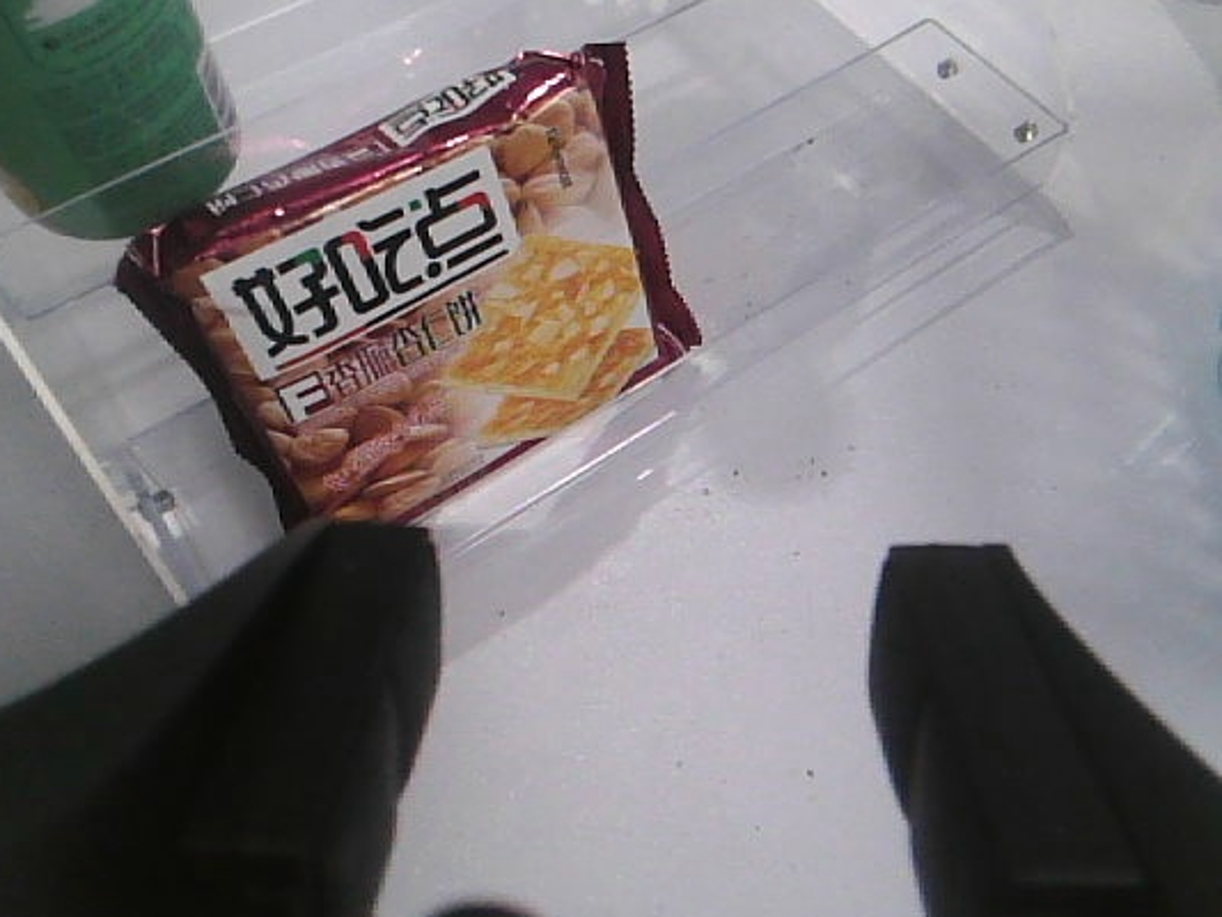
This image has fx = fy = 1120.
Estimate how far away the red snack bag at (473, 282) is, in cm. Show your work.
Actual size ≈ 13.8 cm
Endpoints: (216, 403), (646, 202)
Apparent size = √((646 - 216)² + (403 - 202)²) = 475 px
Depth = focal length · actual size / apparent size = 1120 · 13.8 / 475 = 32.5 cm
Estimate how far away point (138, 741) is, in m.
0.074
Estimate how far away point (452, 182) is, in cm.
30.1
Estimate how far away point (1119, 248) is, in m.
0.442
